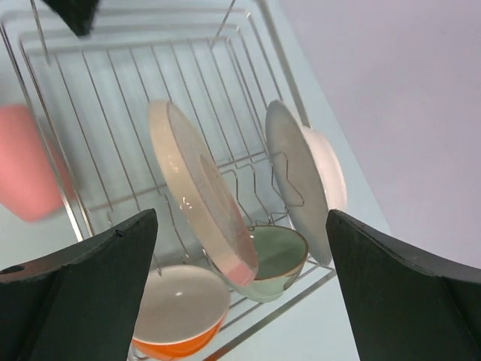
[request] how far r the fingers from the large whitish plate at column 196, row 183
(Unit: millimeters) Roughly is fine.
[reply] about 89 millimetres
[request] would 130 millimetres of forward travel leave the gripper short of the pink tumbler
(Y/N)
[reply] N
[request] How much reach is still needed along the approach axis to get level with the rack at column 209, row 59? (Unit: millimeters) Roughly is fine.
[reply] about 377 millimetres
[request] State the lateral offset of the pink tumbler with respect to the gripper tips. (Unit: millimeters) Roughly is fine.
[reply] 212 millimetres left
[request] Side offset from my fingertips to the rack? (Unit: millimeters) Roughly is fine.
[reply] 54 millimetres left
